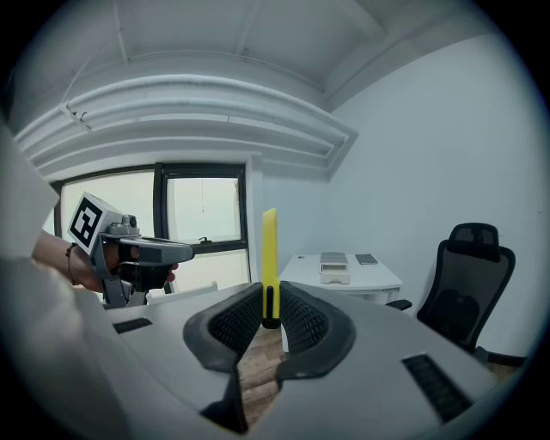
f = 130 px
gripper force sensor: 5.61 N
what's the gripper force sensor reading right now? the gripper force sensor reads 5.61 N.
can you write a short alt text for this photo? a fisheye view of a gripper holding a thin yellow object upright in a white room with a desk and a black chair.
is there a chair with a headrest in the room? yes, over on the right
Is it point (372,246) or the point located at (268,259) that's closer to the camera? The point located at (268,259).
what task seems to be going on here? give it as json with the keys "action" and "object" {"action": "holding upright in the gripper", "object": "thin yellow item with a dark end"}
